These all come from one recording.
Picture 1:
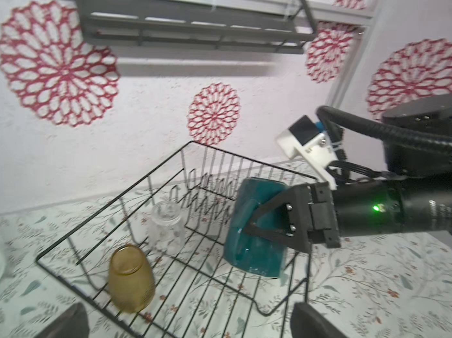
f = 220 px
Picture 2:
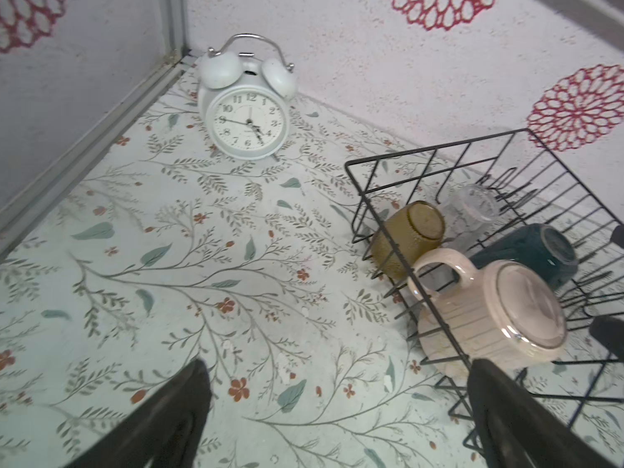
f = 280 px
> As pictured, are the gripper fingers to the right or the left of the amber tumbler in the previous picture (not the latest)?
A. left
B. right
B
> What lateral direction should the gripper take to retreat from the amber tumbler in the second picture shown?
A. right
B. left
B
